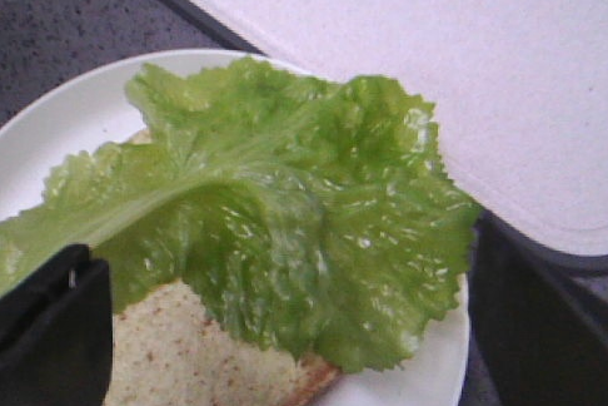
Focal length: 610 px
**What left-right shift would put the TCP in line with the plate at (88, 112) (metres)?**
It comes to 0.08 m left.

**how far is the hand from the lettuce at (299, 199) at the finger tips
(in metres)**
approx 0.08 m

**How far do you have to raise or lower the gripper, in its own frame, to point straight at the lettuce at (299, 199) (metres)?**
It's 0.02 m down in the gripper's frame.

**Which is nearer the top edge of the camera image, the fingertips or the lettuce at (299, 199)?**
The lettuce at (299, 199) is nearer the top of the camera image than the fingertips.

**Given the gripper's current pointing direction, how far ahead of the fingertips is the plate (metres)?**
Something like 0.14 m.

